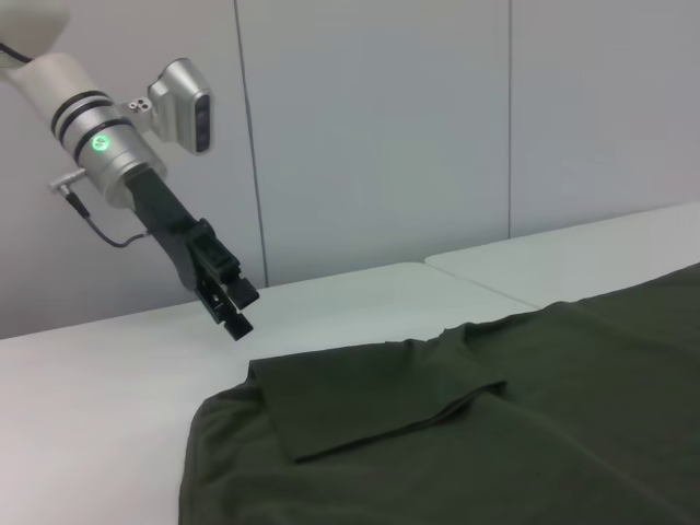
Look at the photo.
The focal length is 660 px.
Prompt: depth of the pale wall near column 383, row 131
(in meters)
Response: Somewhere near 0.932 meters.

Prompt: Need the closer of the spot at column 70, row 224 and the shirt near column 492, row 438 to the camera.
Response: I'd say the shirt near column 492, row 438.

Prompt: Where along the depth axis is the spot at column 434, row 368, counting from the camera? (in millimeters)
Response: It's 545 millimeters away.

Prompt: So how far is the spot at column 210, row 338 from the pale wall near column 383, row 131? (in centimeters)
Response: About 40.1 centimeters apart.

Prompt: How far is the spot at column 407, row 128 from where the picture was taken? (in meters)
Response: 0.945 meters, roughly.

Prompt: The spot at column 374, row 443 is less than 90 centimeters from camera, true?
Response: yes

